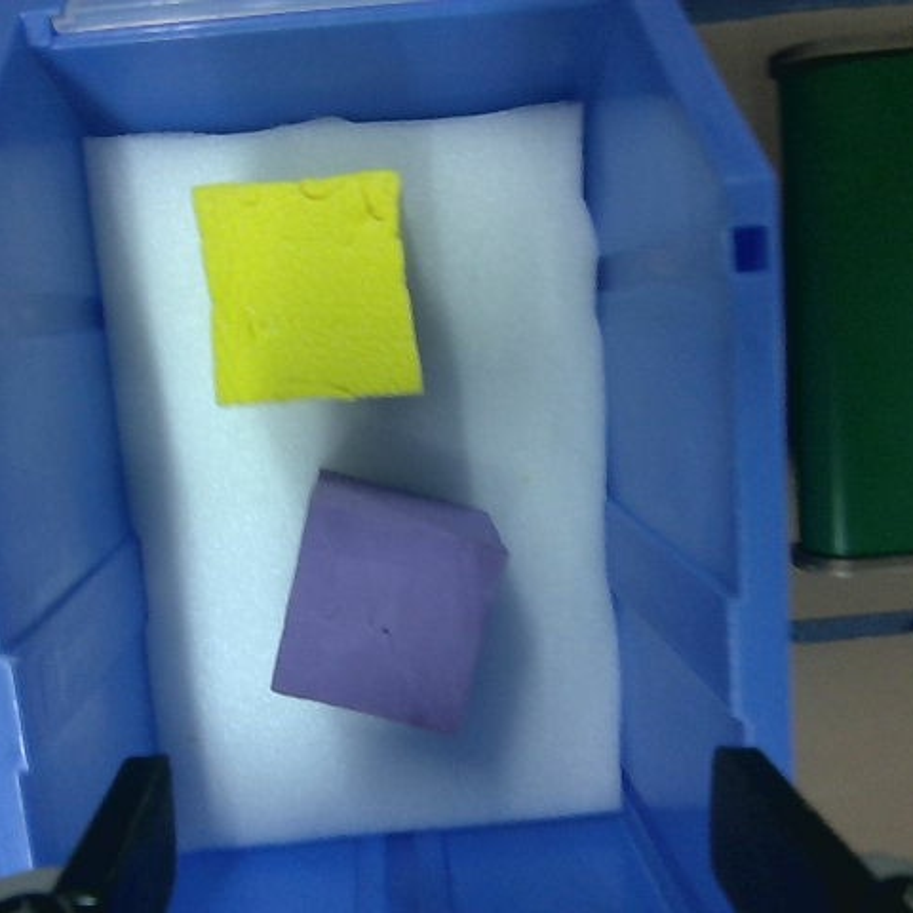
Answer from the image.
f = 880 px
(1) If the robot collected items in top-down order as shown in the photo, which of the purple foam block at <402, 569> or the yellow block at <305, 257> would be collected later?
Solution: the purple foam block
(2) Sorting by position in the frame with the highest in the image listed first, which of the yellow block at <305, 257> or the purple foam block at <402, 569> comes first?
Solution: the yellow block
(3) Tapping the yellow block at <305, 257> on its left edge sends it which way, away from the centre or toward the centre of the image?
Solution: toward the centre
